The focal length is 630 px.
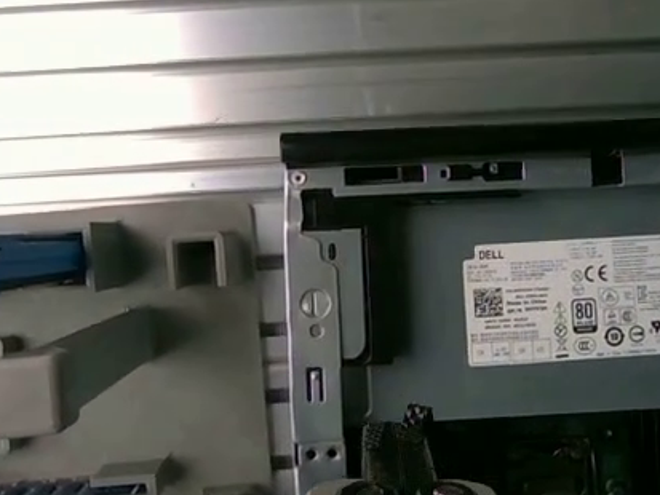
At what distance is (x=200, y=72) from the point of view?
0.376 meters

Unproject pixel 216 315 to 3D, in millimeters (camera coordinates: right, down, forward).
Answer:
(-66, 39, 376)

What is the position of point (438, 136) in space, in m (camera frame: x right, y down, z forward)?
(0.036, -0.037, 0.207)

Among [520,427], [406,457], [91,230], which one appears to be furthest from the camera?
[520,427]

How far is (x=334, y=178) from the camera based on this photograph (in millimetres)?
210

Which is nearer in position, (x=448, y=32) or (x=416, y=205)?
(x=416, y=205)

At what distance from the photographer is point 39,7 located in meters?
0.376

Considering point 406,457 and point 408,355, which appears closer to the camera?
point 406,457

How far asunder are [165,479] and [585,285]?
0.877ft

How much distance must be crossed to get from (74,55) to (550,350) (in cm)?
31.7

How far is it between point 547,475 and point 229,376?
0.190 meters

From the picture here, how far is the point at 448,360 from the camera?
0.727ft

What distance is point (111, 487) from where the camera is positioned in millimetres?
361

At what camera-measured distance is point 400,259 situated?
21.9 cm

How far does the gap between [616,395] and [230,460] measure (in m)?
0.234

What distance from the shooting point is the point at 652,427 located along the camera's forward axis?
0.358m

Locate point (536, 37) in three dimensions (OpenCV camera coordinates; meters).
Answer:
(0.125, -0.128, 0.371)

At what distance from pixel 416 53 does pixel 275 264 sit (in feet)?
0.499

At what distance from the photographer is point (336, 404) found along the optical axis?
21.0cm

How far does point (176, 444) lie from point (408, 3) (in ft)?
0.967

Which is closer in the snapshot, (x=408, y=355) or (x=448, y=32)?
(x=408, y=355)

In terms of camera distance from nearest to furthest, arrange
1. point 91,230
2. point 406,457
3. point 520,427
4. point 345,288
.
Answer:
point 406,457 < point 345,288 < point 91,230 < point 520,427

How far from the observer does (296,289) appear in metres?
0.209
